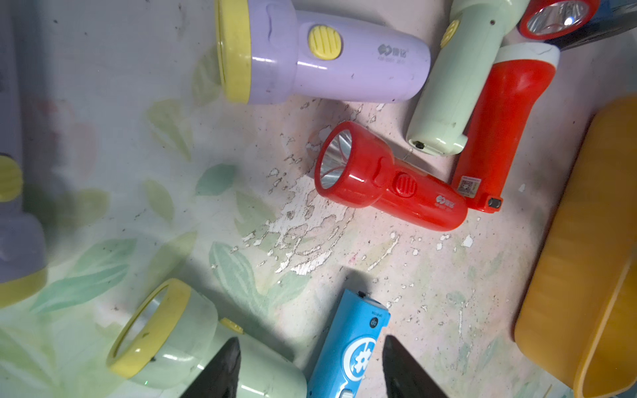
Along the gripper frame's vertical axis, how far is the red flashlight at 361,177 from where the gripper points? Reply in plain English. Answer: Move 1.9 inches up.
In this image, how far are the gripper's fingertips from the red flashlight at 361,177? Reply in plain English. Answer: 3.1 inches, roughly.
